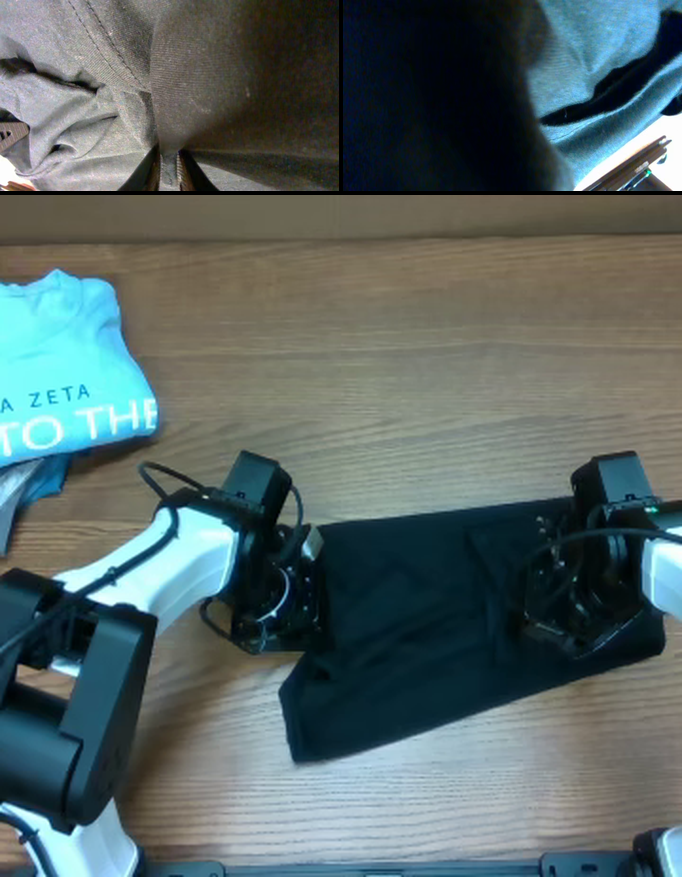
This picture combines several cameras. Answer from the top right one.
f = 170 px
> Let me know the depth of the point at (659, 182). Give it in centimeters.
30.6 centimeters.
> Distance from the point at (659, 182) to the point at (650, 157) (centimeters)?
5.7 centimeters.
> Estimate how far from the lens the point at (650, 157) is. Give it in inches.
13.8 inches.
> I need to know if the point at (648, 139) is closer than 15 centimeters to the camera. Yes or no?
No.
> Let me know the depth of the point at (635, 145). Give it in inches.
11.6 inches.
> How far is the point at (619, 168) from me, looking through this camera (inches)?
12.2 inches.
